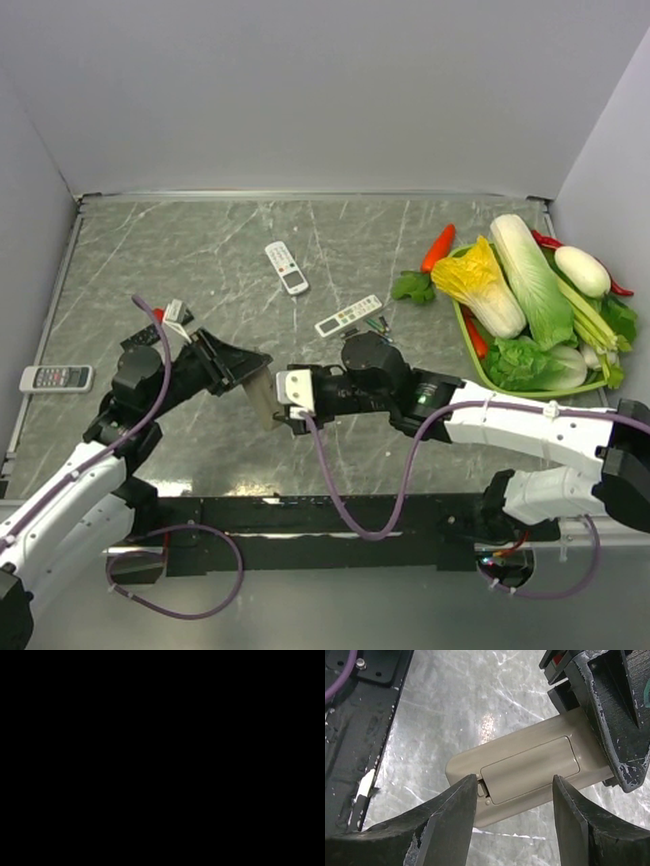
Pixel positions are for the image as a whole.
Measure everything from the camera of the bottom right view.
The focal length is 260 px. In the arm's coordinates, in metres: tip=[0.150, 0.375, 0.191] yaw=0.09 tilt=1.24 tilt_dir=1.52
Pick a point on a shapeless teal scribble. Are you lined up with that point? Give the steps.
Shapeless teal scribble: pixel (646, 693)
Going straight down, the gripper lands at: (514, 782)
Offset right in the image ≈ 0.061 m
Offset up in the image ≈ 0.046 m
Image right, in the arm's axes = (cos(yaw), sin(yaw)) = (cos(0.09), sin(0.09)) = (0.996, 0.090)
Image up, in the arm's axes = (-sin(yaw), cos(yaw)) = (-0.090, 0.996)
Move = offset right × image right + offset up × image up = 0.061 × (0.996, 0.090) + 0.046 × (-0.090, 0.996) = (0.057, 0.051) m
New position = tip + move = (0.150, 0.375) + (0.057, 0.051) = (0.207, 0.426) m
Distance to move = √(0.057² + 0.051²) = 0.076 m
Lined up (within 0.02 m)? 0.076 ≥ 0.02, so no
